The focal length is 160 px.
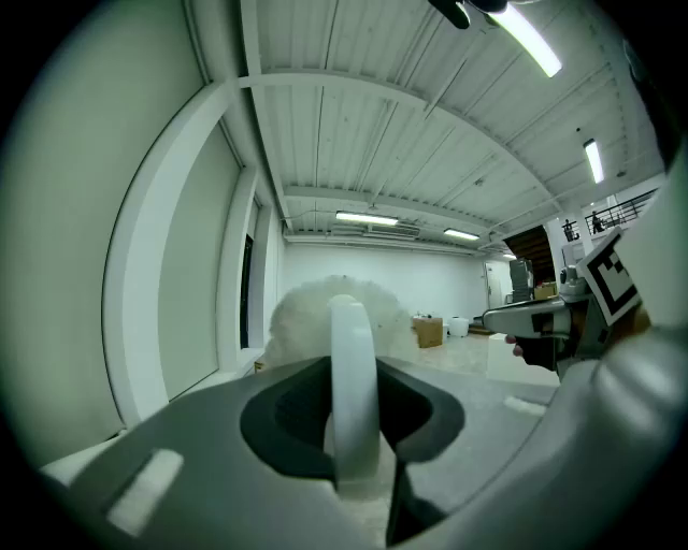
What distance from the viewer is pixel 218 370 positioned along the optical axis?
42.54 inches

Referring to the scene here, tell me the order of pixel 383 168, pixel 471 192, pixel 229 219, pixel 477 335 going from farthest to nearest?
pixel 477 335
pixel 471 192
pixel 383 168
pixel 229 219

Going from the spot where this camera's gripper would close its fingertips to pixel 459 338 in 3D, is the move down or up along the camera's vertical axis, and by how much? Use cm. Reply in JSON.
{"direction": "down", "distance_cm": 140.0}

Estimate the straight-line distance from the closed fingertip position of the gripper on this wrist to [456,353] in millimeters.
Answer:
3321

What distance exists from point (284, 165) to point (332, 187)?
2.536 feet

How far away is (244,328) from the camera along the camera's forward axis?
6.122ft

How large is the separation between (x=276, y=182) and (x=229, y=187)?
2.438 ft

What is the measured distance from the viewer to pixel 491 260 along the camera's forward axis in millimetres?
4422

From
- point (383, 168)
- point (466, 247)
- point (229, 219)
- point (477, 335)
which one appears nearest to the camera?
point (229, 219)

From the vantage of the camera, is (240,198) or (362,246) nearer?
(240,198)

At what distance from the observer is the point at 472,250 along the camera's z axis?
12.855 feet

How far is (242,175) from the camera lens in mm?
1369

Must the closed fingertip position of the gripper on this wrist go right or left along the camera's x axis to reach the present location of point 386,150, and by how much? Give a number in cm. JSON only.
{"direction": "right", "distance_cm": 50.9}

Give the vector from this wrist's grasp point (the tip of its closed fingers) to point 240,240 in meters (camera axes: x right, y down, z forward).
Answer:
(-0.933, -0.394, 1.194)

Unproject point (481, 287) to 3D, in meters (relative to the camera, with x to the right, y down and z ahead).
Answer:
(4.315, 0.299, 4.209)

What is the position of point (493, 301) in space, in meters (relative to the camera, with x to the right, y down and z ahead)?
(4.941, 0.773, 4.190)

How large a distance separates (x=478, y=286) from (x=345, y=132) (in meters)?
5.34

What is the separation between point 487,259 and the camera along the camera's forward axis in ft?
14.43

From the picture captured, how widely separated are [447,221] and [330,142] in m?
2.84

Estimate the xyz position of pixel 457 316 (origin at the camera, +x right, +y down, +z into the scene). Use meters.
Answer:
(3.144, 1.065, 3.895)

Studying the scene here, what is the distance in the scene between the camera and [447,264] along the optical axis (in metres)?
4.04

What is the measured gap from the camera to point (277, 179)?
1.80m

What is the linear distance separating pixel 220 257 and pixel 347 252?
8.881 ft

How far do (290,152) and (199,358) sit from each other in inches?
88.49

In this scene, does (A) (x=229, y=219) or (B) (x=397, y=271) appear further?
(B) (x=397, y=271)

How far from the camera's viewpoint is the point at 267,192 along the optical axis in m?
1.90

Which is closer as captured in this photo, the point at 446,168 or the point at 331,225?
the point at 446,168
